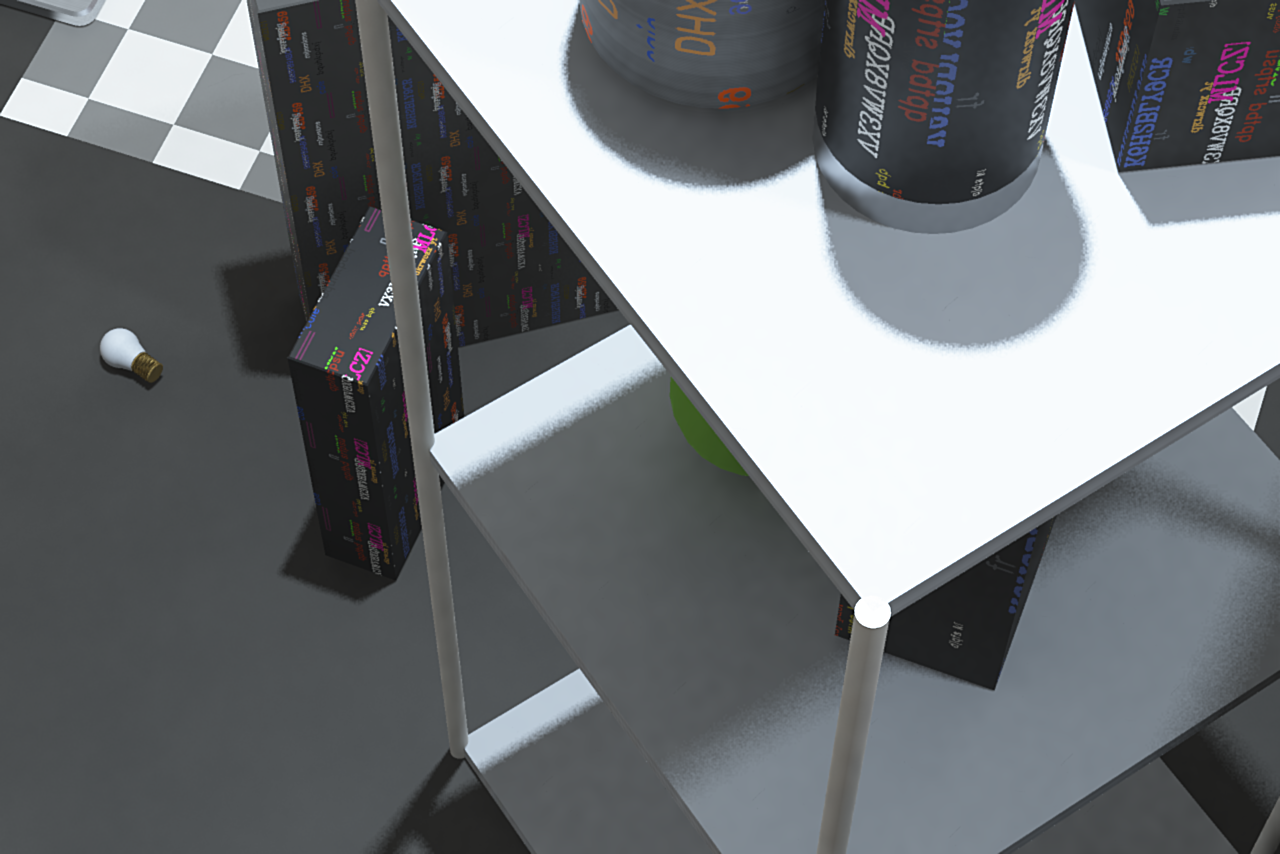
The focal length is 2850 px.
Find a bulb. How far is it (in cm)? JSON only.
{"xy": [129, 354], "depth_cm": 146.1}
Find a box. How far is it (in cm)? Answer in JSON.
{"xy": [370, 396], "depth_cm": 126.2}
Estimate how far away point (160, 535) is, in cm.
142.7
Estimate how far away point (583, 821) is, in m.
1.339
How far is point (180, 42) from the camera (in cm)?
158.3
